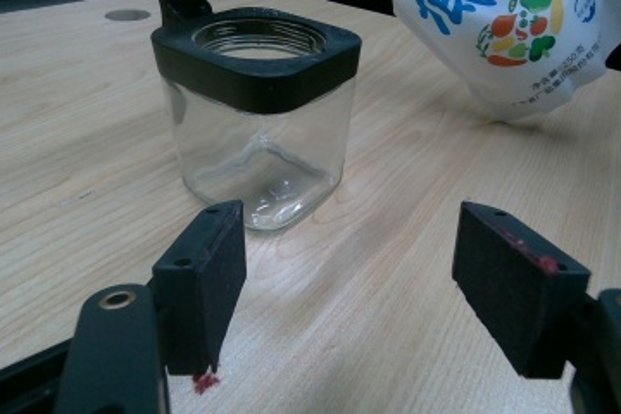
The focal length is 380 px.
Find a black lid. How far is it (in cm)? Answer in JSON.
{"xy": [259, 85], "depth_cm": 13.0}
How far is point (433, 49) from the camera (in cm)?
25.5
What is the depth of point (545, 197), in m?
0.223
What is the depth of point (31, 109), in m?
0.261
